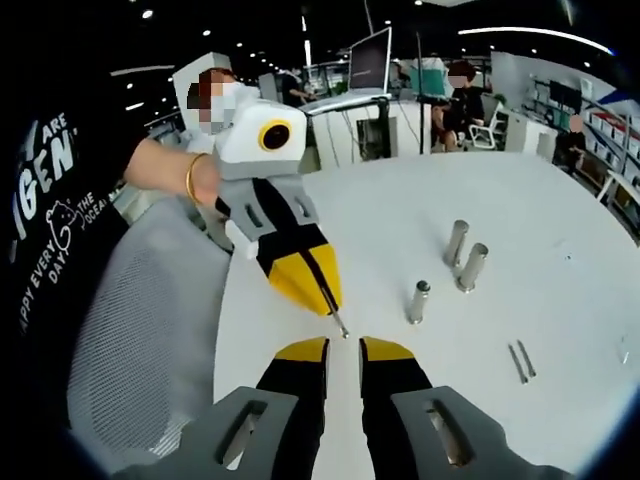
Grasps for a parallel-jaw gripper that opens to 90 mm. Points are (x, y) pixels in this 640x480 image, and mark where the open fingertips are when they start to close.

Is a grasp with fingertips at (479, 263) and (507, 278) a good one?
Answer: No

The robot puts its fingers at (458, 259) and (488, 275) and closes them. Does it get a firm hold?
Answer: Yes

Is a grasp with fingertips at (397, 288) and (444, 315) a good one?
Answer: Yes

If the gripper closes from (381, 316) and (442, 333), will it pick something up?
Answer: No

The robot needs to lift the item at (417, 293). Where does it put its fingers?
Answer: [[406, 301], [430, 307]]

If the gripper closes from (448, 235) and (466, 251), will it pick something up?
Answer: Yes

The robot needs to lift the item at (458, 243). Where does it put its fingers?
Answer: [[442, 238], [470, 248]]

